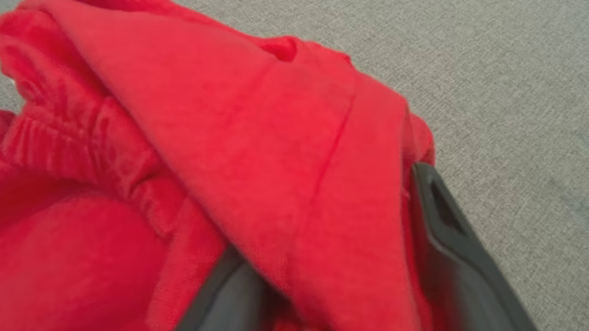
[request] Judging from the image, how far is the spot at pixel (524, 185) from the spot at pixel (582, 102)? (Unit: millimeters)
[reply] 83 millimeters
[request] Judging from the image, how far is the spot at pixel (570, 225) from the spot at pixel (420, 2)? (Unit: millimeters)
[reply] 166 millimeters
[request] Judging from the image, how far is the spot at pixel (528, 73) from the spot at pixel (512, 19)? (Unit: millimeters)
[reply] 52 millimeters
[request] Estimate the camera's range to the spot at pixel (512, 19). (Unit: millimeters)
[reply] 266 millimeters
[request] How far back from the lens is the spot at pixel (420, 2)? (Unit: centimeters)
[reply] 26.6 centimeters
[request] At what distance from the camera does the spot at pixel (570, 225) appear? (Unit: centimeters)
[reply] 18.9 centimeters
